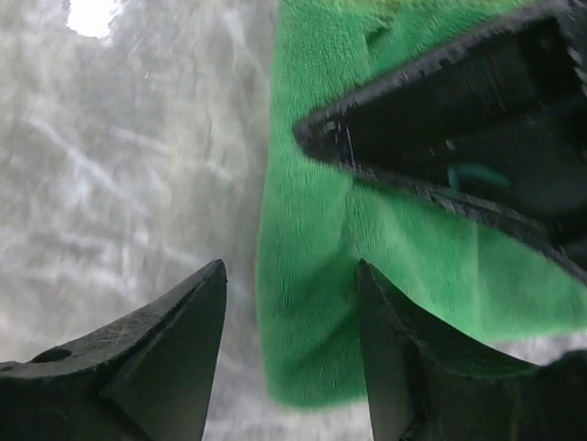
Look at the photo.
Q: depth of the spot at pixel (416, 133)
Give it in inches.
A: 5.2 in.
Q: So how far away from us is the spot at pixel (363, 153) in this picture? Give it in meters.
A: 0.140 m.
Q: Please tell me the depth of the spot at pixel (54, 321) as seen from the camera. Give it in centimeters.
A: 17.5 cm.
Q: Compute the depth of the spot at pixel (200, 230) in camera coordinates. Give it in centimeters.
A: 17.7 cm.
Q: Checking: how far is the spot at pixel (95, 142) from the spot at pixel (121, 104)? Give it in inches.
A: 0.6 in.
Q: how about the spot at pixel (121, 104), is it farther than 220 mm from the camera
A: No.
